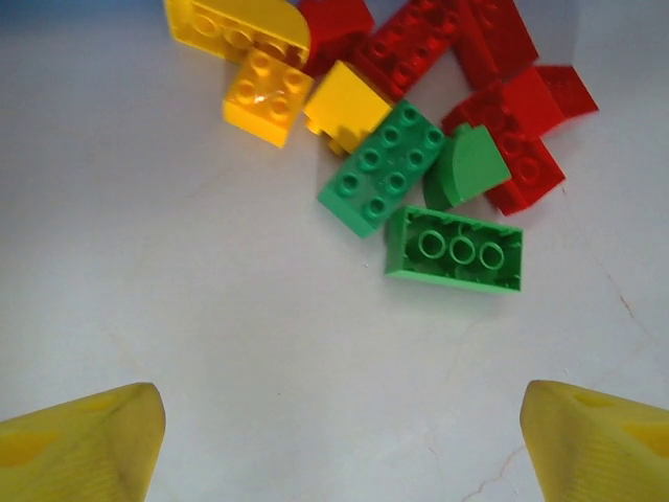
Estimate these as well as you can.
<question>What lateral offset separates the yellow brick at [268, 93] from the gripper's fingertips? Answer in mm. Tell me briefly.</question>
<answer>Roughly 32 millimeters to the left.</answer>
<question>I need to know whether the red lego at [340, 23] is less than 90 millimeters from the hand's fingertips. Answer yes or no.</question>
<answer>no</answer>
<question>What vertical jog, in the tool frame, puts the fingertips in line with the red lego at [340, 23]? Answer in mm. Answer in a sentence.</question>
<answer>Move the gripper 85 millimeters up.</answer>
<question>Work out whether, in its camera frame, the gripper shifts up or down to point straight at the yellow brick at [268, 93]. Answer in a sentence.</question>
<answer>That's a move up.</answer>
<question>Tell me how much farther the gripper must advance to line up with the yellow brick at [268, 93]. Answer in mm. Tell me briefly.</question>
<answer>Approx. 126 millimeters.</answer>
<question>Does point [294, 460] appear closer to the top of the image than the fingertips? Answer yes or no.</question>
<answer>No.</answer>
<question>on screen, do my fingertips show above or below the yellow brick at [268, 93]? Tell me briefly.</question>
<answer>In the frame, the fingertips are below the yellow brick at [268, 93].</answer>
